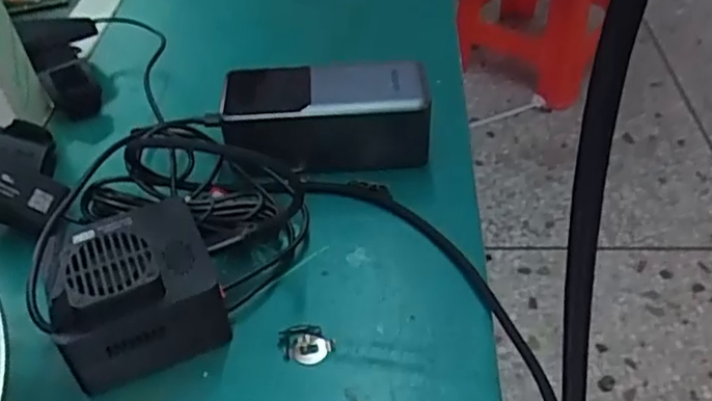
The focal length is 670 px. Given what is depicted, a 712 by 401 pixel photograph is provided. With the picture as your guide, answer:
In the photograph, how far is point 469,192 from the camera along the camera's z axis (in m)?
0.400

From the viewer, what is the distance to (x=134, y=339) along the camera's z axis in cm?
30.9

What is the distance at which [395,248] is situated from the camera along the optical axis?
383 millimetres

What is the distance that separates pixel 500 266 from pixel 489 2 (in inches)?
35.00

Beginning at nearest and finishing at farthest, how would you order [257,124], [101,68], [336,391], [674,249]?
[336,391], [257,124], [101,68], [674,249]

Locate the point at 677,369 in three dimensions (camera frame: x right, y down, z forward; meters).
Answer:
(0.561, 0.295, 1.164)

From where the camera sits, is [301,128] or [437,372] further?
[301,128]

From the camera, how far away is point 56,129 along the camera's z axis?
18.97 inches

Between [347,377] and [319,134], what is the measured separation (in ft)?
0.511

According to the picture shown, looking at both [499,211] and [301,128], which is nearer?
[301,128]

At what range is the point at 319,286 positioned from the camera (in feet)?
1.210

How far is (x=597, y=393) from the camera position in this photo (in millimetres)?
1131

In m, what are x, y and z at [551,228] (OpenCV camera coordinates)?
(0.419, 0.059, 1.426)

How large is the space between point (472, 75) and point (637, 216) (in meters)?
0.666

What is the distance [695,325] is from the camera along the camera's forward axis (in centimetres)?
122.9

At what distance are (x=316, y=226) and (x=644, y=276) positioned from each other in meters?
1.104

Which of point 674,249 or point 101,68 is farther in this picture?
point 674,249

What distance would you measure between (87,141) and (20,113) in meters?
0.048

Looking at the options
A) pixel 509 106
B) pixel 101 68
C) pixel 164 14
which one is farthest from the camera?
pixel 509 106

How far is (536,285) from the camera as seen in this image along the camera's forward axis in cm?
132.9

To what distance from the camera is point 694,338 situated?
121.1 centimetres

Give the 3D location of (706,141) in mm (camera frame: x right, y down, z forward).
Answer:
(826, -138, 1572)

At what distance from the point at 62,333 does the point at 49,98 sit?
240 millimetres
